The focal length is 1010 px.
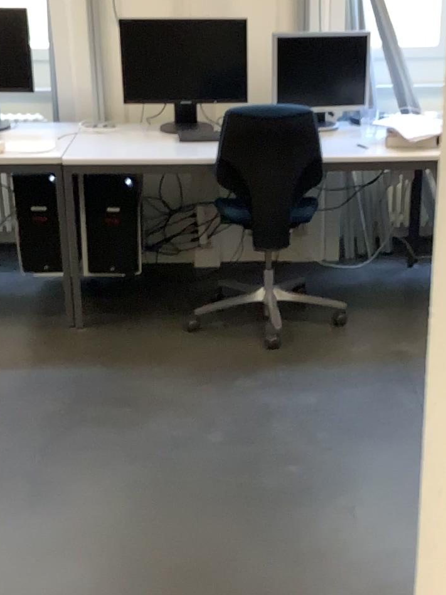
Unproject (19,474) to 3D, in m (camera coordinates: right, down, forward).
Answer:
(-0.62, 0.54, 3.11)

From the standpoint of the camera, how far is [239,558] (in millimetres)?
2658

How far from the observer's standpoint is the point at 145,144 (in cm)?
431

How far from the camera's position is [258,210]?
4.01 m

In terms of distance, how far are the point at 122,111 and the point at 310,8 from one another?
999mm

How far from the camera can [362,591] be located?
2.51 m

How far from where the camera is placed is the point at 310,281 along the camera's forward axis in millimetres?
4715

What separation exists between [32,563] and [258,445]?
2.91 ft

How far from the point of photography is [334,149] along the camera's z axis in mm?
4225

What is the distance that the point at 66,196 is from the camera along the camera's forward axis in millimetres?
4386

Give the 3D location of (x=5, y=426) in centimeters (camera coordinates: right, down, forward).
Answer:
(-73, 43, 342)

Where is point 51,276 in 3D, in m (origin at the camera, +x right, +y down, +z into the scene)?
(-0.76, -0.09, 4.58)

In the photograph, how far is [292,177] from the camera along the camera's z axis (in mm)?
4052

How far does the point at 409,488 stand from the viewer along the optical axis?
2.98 m
